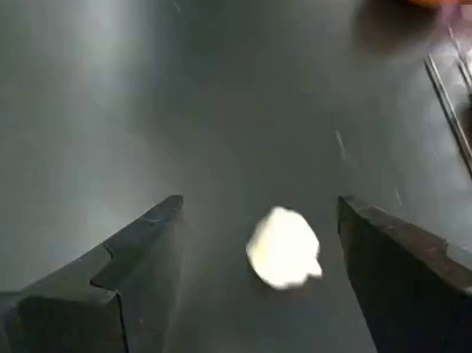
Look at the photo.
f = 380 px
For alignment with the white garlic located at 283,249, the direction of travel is right.
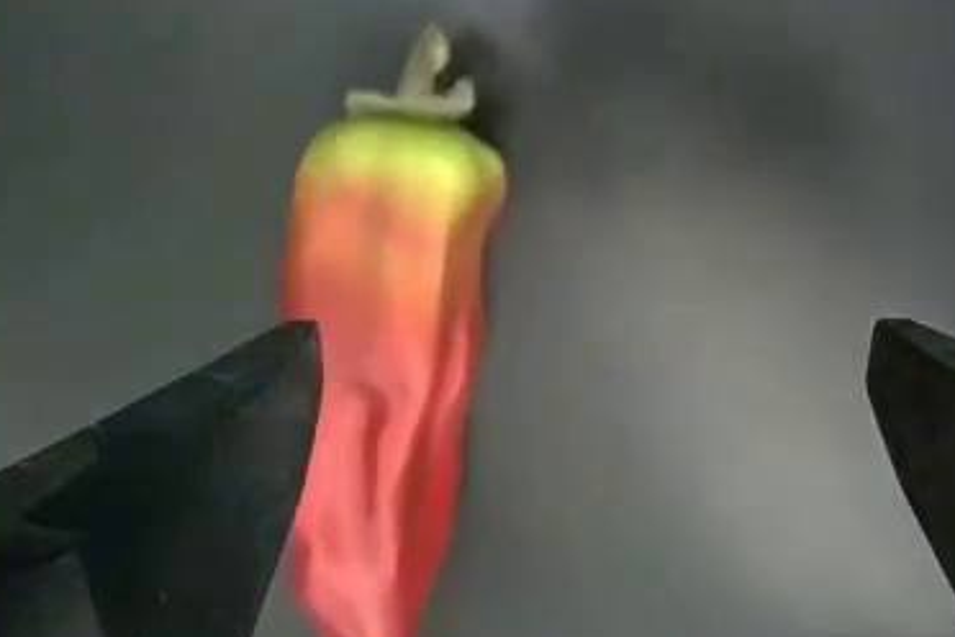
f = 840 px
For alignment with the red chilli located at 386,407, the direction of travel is left.
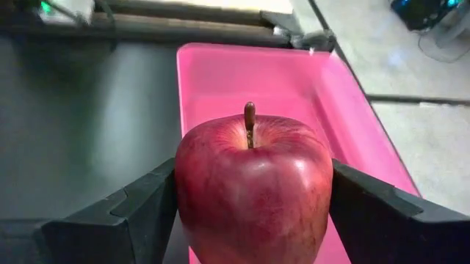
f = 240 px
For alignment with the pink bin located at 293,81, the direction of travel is right.
